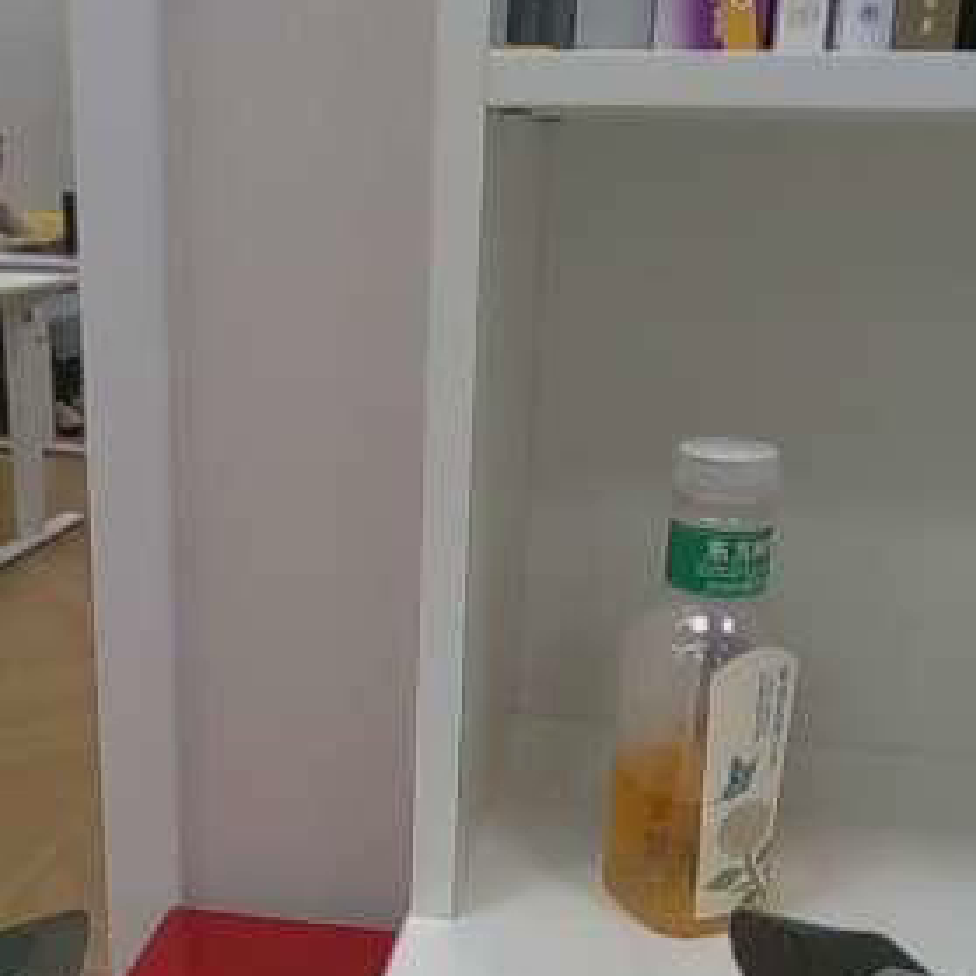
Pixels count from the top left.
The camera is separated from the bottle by 537 mm.
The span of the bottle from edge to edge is 69 mm.
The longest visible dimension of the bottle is 205 mm.
